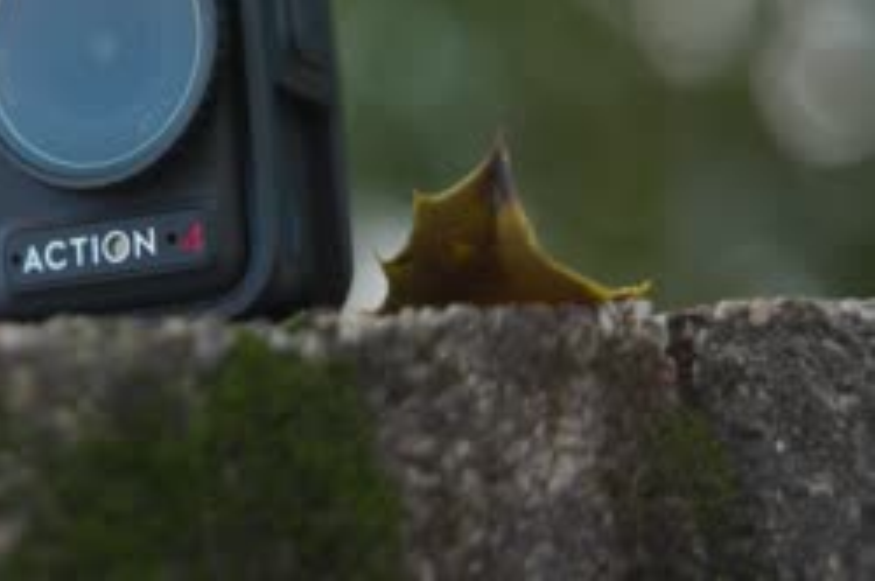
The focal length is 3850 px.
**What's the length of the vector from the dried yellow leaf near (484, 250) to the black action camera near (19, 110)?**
6 centimeters

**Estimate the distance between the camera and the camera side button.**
42 centimeters

